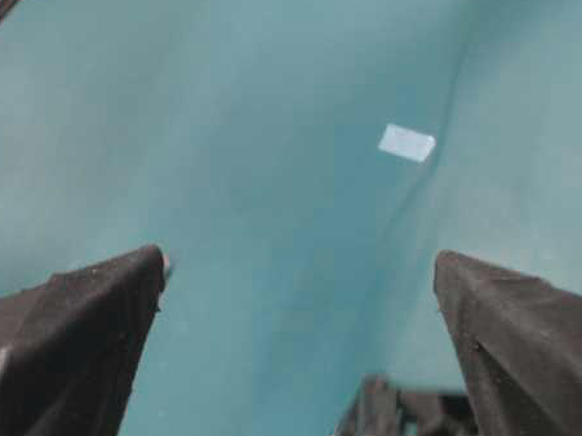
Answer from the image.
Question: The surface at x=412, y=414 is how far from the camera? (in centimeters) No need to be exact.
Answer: 31cm from the camera.

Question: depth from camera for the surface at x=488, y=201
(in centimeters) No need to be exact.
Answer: Estimated at 44cm.

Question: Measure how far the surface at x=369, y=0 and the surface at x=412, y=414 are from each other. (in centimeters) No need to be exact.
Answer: That's roughly 27cm.

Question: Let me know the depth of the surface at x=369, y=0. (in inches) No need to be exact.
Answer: I'd say 19in.

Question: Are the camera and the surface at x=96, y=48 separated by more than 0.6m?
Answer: No.

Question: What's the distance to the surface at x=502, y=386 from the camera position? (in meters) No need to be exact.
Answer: Approximately 0.13m.

